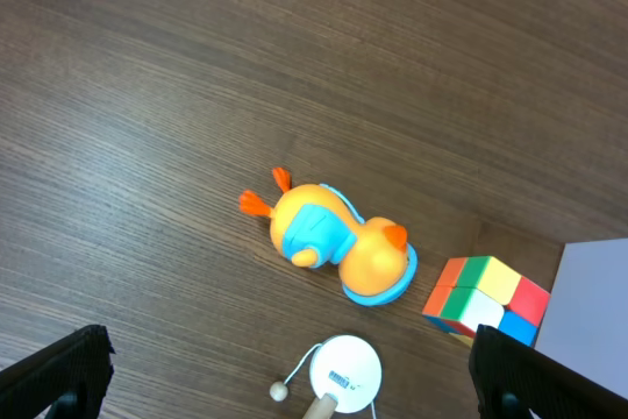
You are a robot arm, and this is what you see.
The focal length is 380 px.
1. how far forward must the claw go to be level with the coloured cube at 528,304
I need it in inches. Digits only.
4.7
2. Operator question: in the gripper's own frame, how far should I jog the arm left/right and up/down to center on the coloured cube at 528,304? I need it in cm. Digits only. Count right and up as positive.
15.3, -8.8
